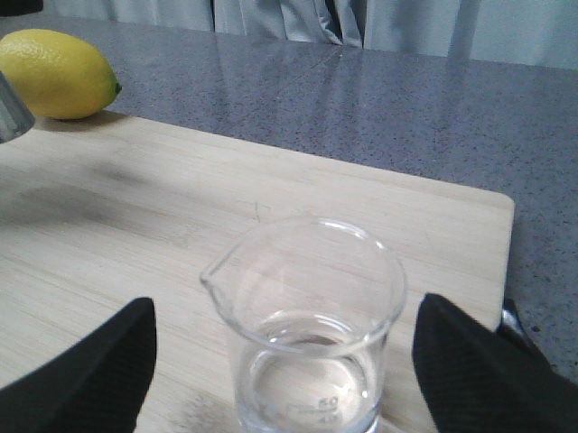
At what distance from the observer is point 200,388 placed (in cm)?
15.0

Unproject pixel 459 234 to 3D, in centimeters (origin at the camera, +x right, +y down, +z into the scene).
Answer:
(8.2, 1.4, 21.9)

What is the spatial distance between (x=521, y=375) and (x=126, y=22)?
0.79 m

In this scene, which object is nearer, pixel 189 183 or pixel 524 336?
pixel 524 336

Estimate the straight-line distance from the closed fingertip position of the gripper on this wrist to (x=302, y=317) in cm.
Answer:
6.0

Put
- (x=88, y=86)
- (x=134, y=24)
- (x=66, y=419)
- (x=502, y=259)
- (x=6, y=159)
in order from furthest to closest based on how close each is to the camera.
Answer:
(x=134, y=24), (x=88, y=86), (x=6, y=159), (x=502, y=259), (x=66, y=419)

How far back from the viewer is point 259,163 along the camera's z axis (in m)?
0.28

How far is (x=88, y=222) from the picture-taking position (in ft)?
0.76

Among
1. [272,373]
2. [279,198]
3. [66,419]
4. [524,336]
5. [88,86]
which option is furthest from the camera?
[88,86]

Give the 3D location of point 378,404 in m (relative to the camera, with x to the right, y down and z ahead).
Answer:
(0.028, 0.064, 0.144)

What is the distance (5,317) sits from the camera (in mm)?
179

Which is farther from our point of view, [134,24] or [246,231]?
[134,24]

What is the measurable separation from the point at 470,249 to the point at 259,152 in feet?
0.49

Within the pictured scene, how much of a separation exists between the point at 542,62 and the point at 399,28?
0.17 meters

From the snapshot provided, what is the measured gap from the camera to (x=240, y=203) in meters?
0.25

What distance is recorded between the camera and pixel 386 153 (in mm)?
334

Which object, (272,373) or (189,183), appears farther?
(189,183)

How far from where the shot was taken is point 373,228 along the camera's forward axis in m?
0.23

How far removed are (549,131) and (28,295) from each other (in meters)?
0.38

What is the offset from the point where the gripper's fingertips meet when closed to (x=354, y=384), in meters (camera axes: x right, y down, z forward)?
(0.020, 0.028, 0.033)

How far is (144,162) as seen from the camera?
28.7cm

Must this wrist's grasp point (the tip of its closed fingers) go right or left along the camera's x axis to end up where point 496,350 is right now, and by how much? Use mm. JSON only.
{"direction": "right", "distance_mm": 38}

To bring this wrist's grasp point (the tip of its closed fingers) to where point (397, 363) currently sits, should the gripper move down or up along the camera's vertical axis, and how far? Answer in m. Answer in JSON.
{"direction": "down", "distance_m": 0.024}

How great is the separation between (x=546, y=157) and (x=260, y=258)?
24.2cm

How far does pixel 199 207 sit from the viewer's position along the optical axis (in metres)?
0.24

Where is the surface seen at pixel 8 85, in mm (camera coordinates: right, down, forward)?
(-135, -58, 212)

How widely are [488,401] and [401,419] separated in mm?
70
